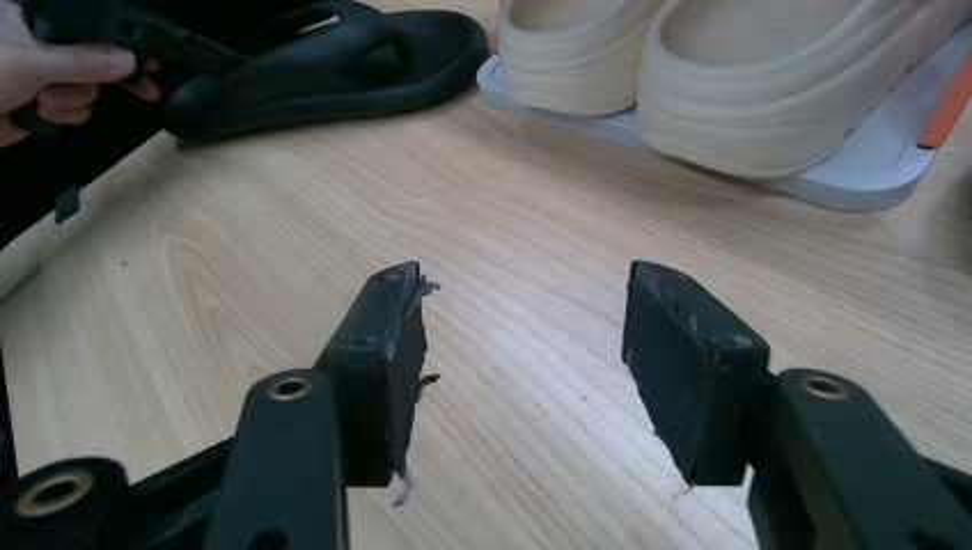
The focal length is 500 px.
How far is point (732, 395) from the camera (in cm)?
7.2
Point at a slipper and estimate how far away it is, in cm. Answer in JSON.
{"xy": [349, 63], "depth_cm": 35.4}
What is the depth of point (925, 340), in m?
0.168
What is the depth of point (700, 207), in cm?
22.7
